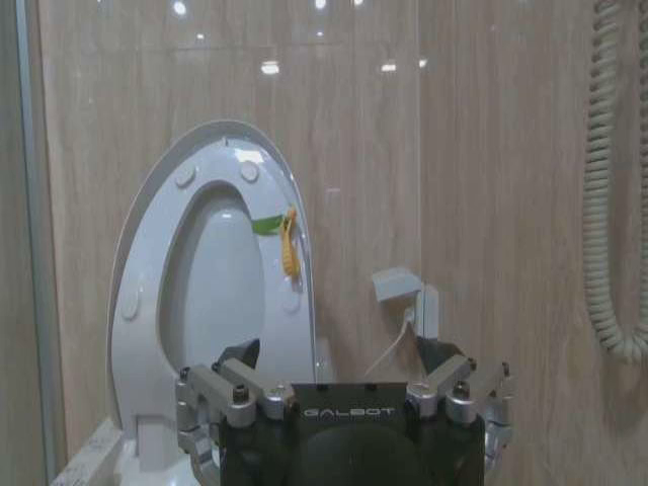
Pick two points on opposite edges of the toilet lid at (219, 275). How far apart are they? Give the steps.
Actual size ≈ 37.4 cm
Edges: (112, 280), (310, 272)
Size in pixels = √((310 - 112)² + (280 - 272)²) = 198 px
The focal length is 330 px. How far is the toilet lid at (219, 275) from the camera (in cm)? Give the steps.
Depth = focal length × actual size / size in pixels = 330 × 37.4 / 198 = 62.3 cm
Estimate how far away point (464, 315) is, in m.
0.662
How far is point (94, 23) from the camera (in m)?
0.919
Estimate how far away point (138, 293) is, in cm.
60.6
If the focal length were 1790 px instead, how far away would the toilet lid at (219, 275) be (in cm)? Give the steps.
Depth = focal length × actual size / size in pixels = 1790 × 37.4 / 198 = 338.1 cm
